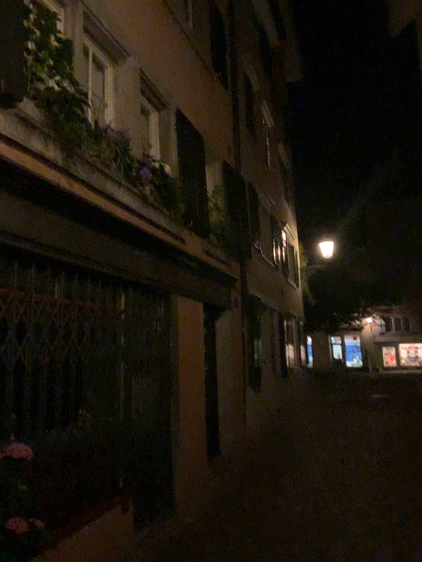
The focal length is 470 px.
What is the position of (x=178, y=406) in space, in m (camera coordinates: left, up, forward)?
(0.33, -1.37, 4.89)

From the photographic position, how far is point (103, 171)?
12.3 ft

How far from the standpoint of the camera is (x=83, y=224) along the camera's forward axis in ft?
11.3

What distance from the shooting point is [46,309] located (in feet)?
10.1

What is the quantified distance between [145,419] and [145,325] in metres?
0.87

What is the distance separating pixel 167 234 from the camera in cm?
457

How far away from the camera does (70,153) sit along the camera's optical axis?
131 inches

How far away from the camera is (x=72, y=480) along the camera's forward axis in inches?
126

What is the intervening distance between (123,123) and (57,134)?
150cm

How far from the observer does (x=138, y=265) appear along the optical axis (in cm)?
417

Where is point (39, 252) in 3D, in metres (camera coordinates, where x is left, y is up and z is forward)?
(1.08, 0.14, 2.96)

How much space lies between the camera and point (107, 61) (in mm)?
4488

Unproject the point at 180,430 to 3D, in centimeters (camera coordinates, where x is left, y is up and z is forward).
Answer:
(31, -162, 487)

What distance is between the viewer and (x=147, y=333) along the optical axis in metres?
4.52

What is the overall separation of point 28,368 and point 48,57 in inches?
82.2
